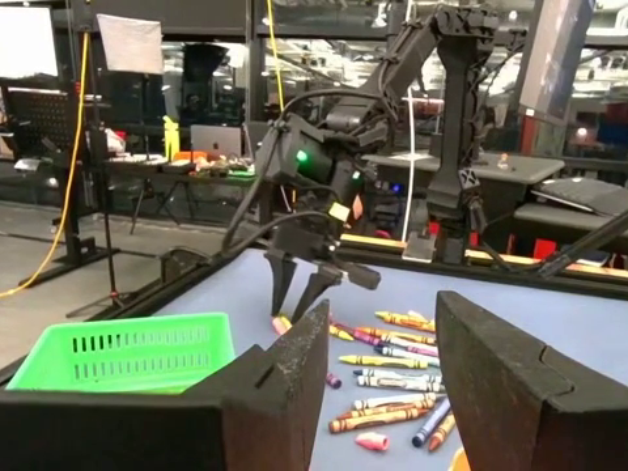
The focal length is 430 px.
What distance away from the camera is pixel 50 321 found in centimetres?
217.9

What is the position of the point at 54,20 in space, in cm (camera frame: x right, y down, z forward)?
(-205.4, -170.6, 345.6)

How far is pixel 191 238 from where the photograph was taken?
11.496 ft

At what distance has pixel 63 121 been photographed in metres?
2.167

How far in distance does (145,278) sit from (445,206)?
2429 mm

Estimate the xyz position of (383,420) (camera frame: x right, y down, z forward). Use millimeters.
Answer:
(59, 156, 352)

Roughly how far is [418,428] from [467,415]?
11.86 inches

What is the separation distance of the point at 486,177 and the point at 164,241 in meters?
2.906

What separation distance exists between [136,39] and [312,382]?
3693 millimetres

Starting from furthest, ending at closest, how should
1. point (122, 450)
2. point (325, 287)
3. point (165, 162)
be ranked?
point (165, 162), point (325, 287), point (122, 450)

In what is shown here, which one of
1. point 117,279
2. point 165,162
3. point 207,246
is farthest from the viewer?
point 207,246

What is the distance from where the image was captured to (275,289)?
52.1 centimetres

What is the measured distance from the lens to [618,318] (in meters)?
0.564

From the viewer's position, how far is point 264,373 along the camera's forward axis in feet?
0.210

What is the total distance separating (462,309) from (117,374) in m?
0.388

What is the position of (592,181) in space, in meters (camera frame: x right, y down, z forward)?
(0.845, -0.165, 1.237)

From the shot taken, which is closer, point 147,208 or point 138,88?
point 138,88

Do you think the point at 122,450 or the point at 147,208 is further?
the point at 147,208

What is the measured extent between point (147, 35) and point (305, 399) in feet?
12.177

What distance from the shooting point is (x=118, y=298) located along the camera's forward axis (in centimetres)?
237.2

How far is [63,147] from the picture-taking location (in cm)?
221.0

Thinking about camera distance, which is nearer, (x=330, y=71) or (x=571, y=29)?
(x=571, y=29)

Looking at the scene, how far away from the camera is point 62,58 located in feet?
11.543
